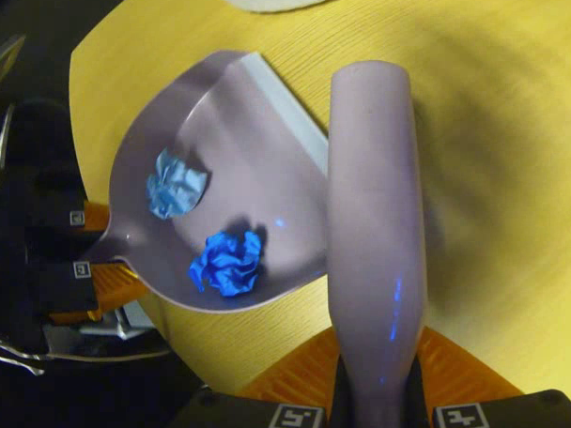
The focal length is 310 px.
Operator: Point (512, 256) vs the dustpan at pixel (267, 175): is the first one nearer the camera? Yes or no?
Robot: Yes.
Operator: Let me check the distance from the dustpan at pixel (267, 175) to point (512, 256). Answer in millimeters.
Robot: That's roughly 186 mm.
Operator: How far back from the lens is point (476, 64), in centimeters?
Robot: 15.1 cm from the camera.
